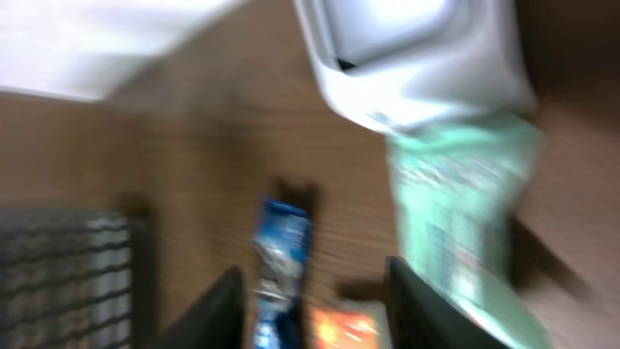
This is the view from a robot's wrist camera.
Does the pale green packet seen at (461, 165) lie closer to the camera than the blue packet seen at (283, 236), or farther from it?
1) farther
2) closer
2)
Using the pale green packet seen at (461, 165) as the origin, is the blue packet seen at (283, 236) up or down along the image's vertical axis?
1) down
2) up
1)
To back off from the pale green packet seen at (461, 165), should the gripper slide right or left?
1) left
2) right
1)
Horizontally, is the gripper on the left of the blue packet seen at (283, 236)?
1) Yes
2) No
2)
